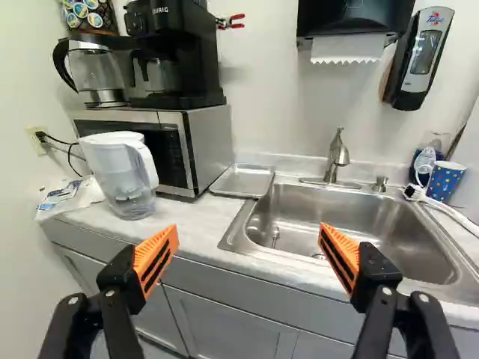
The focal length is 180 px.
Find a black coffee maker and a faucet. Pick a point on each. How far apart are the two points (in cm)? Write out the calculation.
Black coffee maker: pixel (174, 74), depth ≈ 64.4 cm
Faucet: pixel (338, 158), depth ≈ 54.7 cm
Gap across the image ≈ 63.6 cm
Depth gap = 64.4 - 54.7 = 9.7 cm
Distance = √(gap across the image² + depth gap²) = √(63.6² + 9.7²) = 64.3 cm
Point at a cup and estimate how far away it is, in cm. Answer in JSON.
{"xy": [446, 175], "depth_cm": 57.8}
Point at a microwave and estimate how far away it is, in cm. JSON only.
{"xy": [188, 142], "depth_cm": 55.2}
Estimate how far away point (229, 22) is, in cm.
64.2
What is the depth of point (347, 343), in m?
0.461
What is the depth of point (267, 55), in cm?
72.6
